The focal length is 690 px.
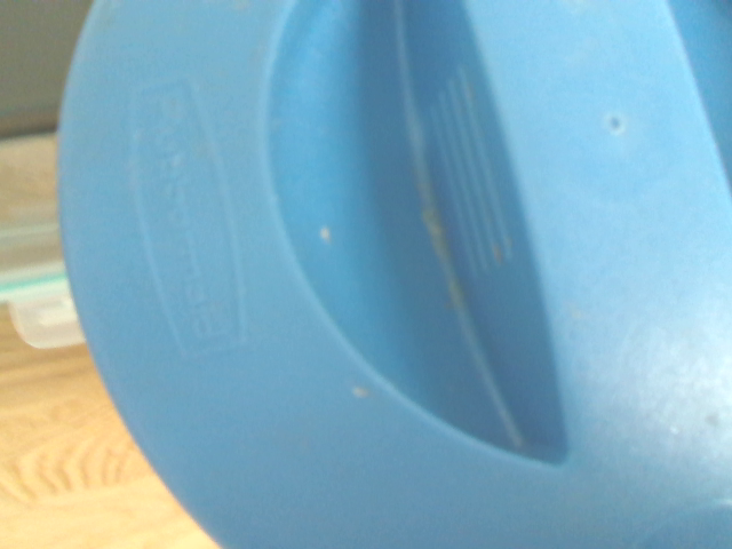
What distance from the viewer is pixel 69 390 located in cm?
37.2

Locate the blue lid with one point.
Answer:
[344, 286]

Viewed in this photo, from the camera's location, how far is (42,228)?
332 millimetres

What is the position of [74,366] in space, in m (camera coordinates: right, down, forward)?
(-0.158, 0.053, 0.377)

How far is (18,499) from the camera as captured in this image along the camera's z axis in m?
0.35

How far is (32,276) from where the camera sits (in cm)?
32.2

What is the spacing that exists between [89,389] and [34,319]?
0.06m

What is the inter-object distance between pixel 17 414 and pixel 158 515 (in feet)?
0.30

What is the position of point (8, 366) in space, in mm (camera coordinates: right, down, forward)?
(-190, 52, 372)

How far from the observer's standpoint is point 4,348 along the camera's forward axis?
1.231ft

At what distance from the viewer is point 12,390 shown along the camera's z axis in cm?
36.7

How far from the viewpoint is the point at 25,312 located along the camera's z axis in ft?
1.07

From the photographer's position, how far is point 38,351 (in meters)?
0.38
